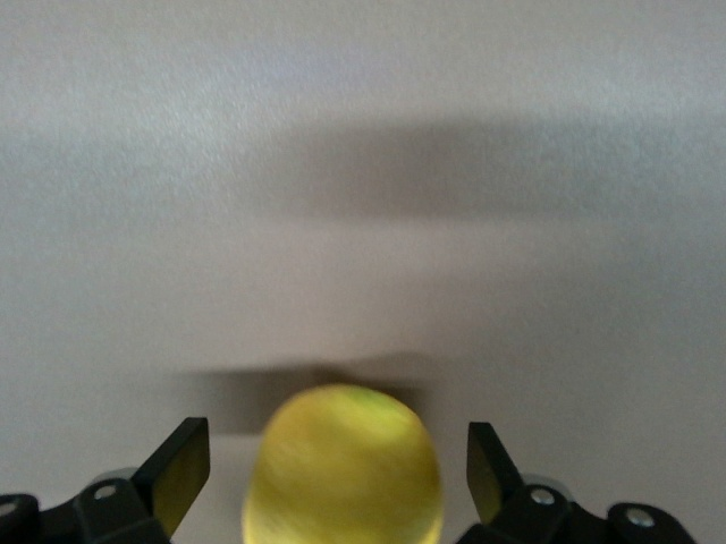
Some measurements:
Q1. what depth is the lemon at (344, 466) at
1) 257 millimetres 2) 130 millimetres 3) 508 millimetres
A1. 2

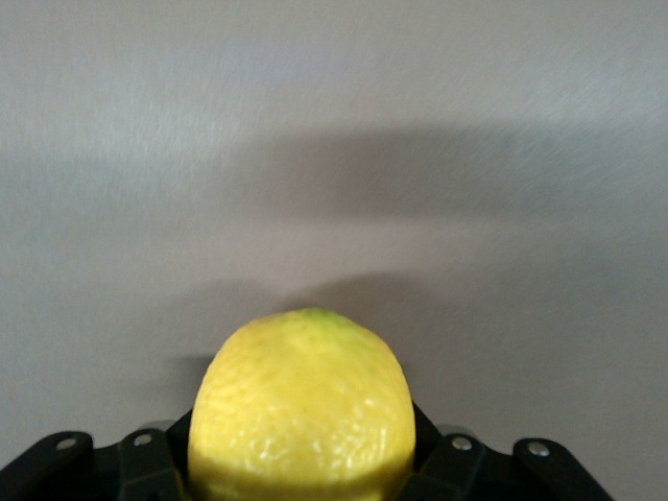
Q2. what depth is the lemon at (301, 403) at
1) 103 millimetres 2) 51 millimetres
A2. 1

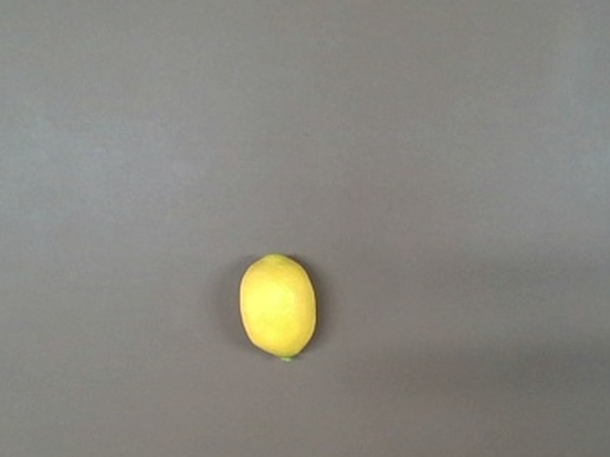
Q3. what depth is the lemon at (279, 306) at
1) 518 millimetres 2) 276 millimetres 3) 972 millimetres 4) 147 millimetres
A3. 1

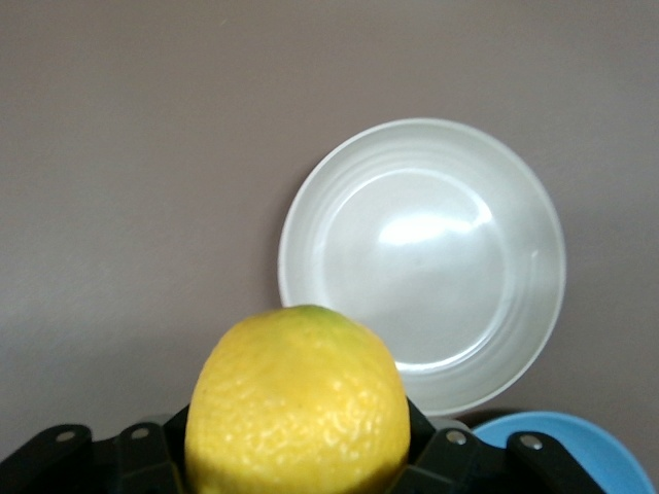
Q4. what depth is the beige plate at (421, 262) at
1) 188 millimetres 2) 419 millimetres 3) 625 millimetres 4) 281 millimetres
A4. 4

